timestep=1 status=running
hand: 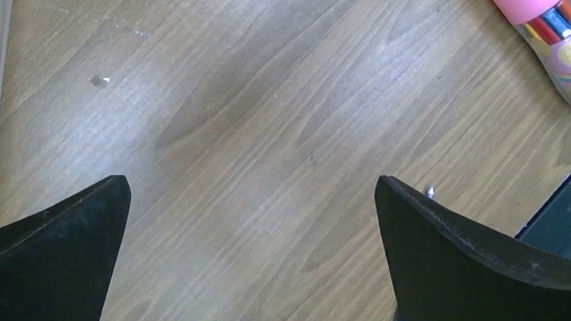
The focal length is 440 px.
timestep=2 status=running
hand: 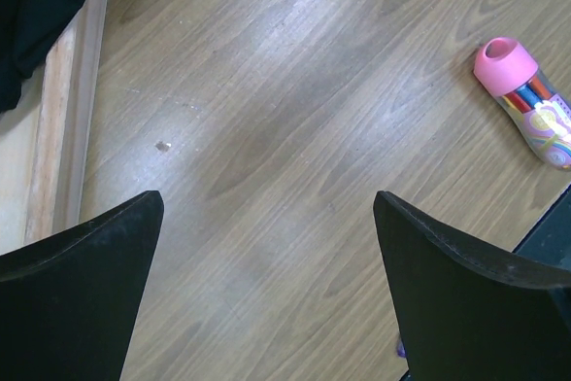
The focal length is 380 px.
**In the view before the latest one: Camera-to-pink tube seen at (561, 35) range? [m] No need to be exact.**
0.30 metres

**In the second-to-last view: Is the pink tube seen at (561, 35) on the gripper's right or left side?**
Right

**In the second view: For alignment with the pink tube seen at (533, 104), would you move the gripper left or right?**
Right

